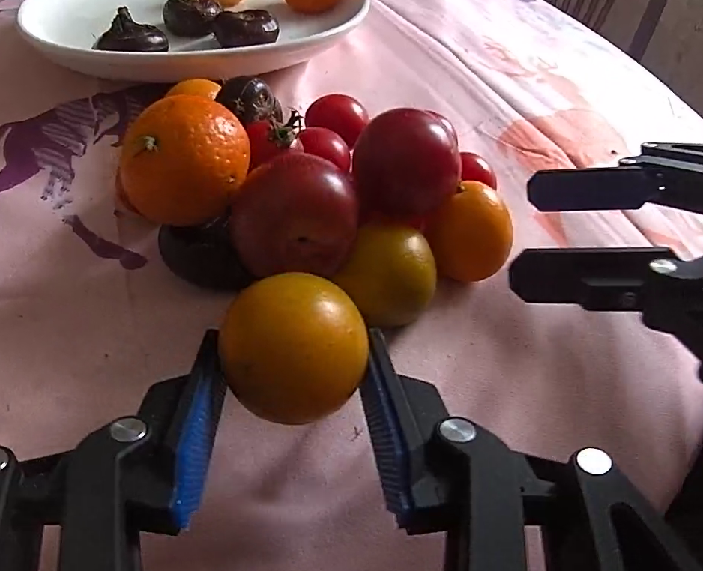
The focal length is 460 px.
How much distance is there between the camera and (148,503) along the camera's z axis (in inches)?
2.50

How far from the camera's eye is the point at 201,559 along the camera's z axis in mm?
107

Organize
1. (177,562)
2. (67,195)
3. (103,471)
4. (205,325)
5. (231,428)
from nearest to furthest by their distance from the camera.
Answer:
(103,471) < (177,562) < (231,428) < (205,325) < (67,195)

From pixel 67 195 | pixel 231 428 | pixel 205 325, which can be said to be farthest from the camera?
pixel 67 195

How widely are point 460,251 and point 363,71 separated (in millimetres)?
172

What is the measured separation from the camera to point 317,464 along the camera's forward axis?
13.2 cm

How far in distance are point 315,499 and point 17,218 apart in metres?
0.17

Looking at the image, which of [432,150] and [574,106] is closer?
[432,150]

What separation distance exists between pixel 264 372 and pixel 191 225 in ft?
0.24

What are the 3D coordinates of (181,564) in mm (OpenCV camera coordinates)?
(-43, 79, 105)

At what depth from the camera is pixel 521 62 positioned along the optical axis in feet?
1.08

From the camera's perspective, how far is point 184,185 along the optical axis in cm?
13.1

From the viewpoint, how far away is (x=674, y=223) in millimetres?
231

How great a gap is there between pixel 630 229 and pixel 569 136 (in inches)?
3.31

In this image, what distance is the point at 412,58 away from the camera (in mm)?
298

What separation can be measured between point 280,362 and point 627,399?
0.14m

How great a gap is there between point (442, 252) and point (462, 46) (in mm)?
240

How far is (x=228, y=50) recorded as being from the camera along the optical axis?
199mm

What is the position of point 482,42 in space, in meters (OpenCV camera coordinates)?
(0.115, -0.197, 0.336)

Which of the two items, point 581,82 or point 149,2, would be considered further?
point 581,82

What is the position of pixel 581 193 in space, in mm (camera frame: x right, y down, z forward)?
(101, -36, 180)

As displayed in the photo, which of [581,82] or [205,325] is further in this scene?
[581,82]

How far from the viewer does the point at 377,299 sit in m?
0.15
